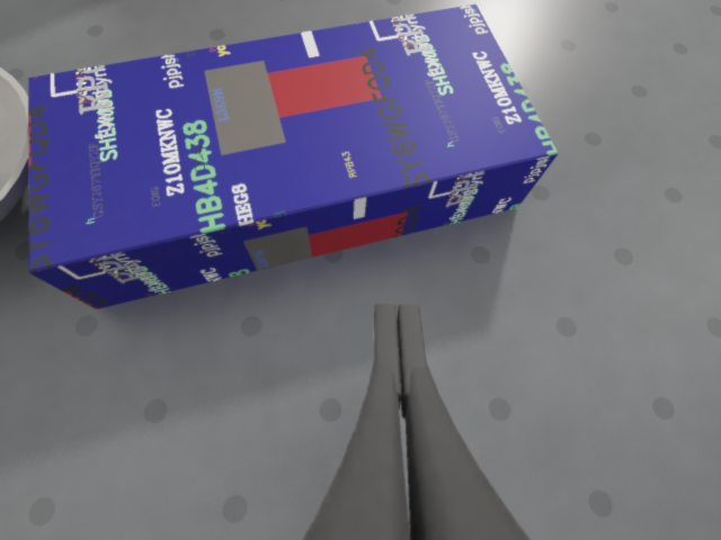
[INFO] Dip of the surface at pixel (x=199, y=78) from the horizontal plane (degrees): 0°
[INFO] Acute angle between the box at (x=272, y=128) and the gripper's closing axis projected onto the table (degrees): 18°
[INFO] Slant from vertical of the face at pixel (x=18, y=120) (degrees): 44°
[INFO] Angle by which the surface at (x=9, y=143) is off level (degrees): 25°
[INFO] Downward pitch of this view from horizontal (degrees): 68°
